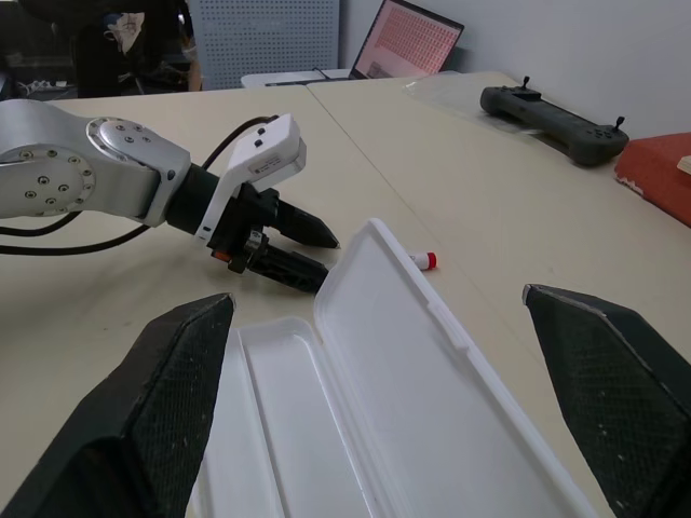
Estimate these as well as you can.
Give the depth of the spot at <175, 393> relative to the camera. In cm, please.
6.8 centimeters
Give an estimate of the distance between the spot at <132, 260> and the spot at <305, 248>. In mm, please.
139 millimeters
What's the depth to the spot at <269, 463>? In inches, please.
8.9 inches
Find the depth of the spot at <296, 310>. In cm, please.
31.3 centimeters
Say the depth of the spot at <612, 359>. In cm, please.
7.0 centimeters
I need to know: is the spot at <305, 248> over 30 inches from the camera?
No
